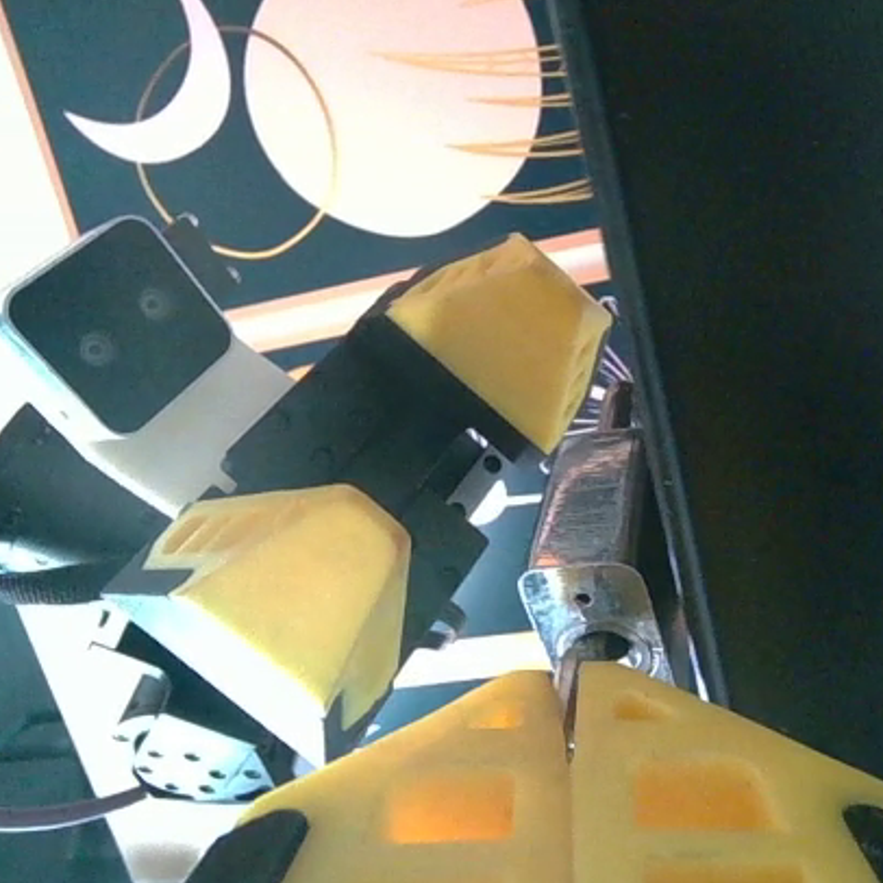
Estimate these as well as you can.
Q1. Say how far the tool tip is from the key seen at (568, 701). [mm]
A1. About 12 millimetres from the key seen at (568, 701).

